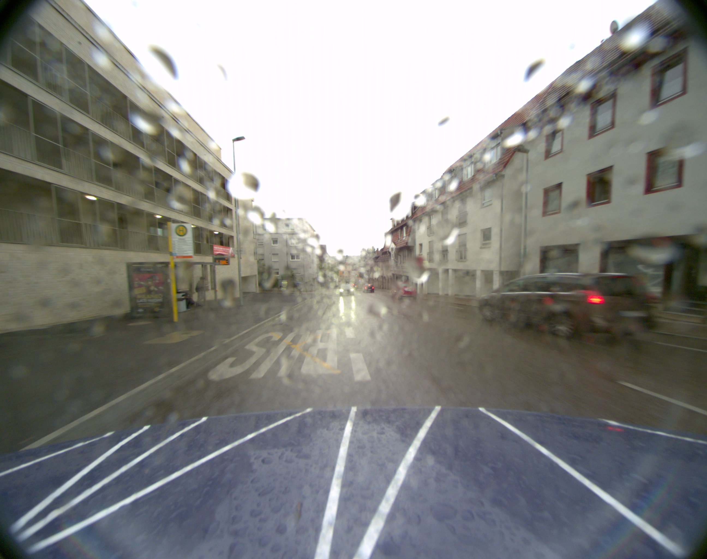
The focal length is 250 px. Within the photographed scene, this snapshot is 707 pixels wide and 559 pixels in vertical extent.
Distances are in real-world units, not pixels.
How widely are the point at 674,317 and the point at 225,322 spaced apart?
40.8 ft

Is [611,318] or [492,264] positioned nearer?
[611,318]

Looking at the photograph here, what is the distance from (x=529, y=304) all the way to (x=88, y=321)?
16729 millimetres

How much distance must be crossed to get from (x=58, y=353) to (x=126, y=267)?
28.9ft

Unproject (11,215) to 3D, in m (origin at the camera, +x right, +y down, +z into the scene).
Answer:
(-11.34, -2.21, 8.21)

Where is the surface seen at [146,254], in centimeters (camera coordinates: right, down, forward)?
(-1187, -156, 1412)

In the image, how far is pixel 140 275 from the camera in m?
10.5

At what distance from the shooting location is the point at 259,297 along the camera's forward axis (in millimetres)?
28746

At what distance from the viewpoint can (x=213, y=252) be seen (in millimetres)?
22204

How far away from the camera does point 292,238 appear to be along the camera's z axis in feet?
150

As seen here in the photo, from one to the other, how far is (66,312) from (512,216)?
22.1 m

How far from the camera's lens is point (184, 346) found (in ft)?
20.6

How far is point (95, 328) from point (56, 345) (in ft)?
8.45

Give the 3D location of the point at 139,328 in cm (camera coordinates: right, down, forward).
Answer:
(-754, 162, 869)

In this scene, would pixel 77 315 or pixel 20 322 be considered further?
pixel 77 315

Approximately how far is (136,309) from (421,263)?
25.3 m

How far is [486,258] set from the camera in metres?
16.9

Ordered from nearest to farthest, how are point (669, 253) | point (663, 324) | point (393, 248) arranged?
point (663, 324)
point (669, 253)
point (393, 248)

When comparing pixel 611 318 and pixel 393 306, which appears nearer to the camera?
pixel 611 318

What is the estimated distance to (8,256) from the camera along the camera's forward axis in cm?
805

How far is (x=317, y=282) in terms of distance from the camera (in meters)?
65.0

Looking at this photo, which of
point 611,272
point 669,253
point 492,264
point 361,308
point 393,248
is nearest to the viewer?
point 669,253

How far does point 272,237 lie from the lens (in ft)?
145
